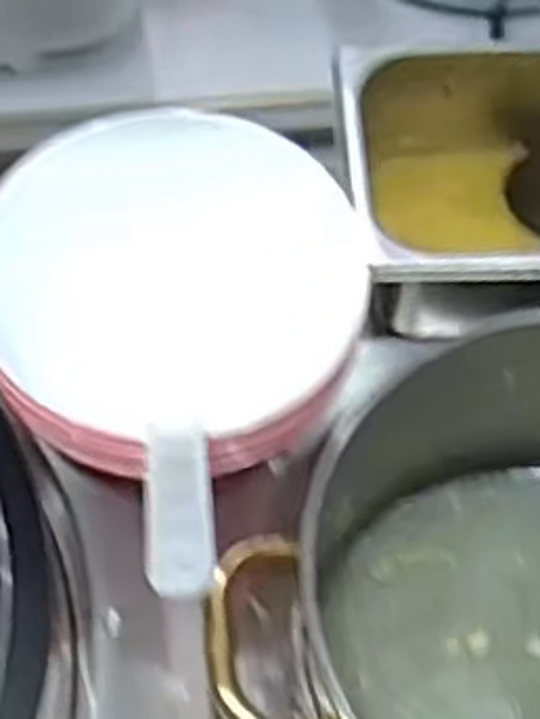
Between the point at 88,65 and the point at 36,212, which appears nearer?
the point at 36,212

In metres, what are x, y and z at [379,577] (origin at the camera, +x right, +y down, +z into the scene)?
(0.066, 0.131, 0.718)

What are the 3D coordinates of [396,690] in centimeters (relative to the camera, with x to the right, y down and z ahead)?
(7.3, 18.9, 67.8)

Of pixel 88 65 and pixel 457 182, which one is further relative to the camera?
pixel 88 65

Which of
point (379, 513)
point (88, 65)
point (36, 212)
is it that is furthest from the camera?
point (88, 65)

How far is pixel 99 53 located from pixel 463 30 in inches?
9.53

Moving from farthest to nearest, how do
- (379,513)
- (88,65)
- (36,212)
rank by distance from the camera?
1. (88,65)
2. (379,513)
3. (36,212)

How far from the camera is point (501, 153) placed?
75.9cm

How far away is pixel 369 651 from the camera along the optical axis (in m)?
0.691

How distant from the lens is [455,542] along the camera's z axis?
0.735 meters

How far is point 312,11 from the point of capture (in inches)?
34.44

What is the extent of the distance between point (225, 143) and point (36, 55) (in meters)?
0.218

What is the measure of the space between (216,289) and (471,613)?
247 mm

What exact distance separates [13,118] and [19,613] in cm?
41.0

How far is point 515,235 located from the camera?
76.1 cm

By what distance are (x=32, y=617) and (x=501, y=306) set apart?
1.031 feet

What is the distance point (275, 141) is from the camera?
66.2cm

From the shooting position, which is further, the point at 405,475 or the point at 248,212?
the point at 405,475

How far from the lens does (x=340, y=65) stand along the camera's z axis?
28.48 inches

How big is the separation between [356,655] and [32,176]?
0.318 meters

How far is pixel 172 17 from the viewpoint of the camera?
2.835ft

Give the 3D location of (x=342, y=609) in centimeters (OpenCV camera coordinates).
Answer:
(4.3, 14.7, 70.7)

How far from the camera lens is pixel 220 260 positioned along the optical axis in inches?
25.09
